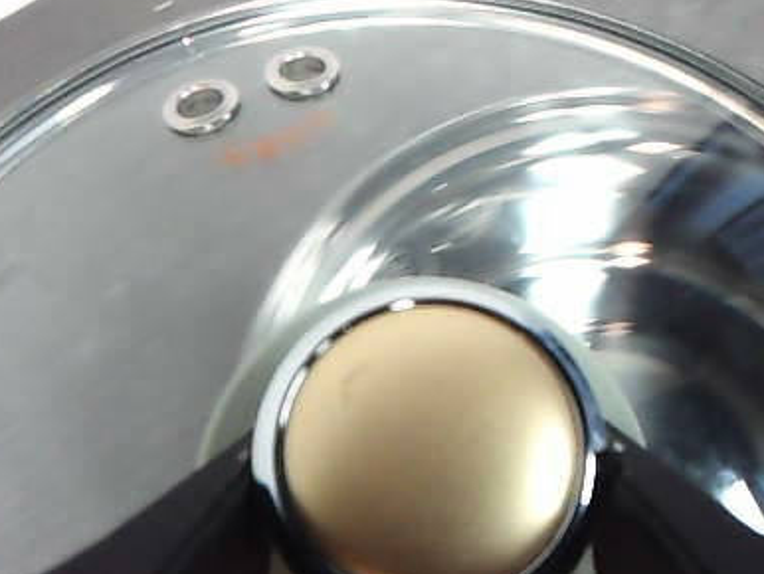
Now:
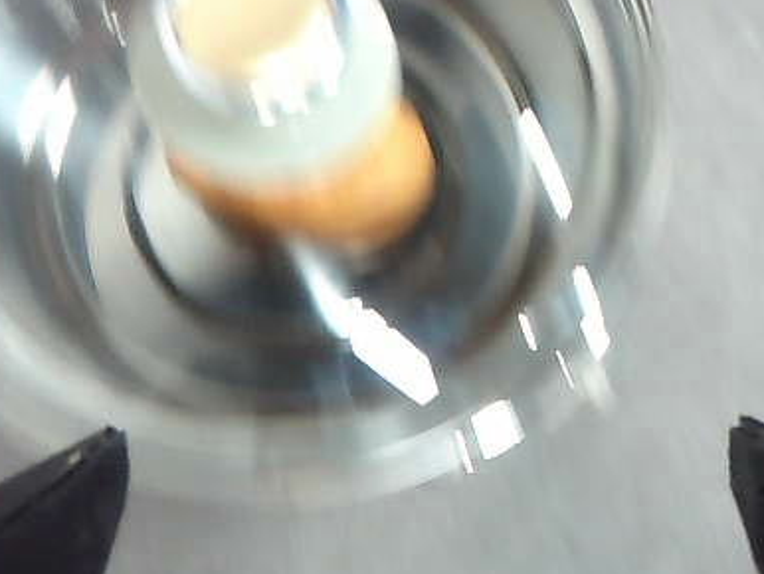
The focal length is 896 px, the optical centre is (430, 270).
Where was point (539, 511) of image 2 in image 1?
out of view
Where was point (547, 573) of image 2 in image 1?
out of view
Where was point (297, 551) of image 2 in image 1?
out of view
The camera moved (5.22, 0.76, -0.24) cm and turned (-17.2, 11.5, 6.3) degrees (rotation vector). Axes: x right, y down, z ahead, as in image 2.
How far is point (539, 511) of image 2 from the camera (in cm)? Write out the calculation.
Same point in image 1: out of view, so can't triangulate
Depth by eye ≈ 39.7 cm
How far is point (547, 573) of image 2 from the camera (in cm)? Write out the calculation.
Same point in image 1: out of view, so can't triangulate
Depth by eye ≈ 39.3 cm
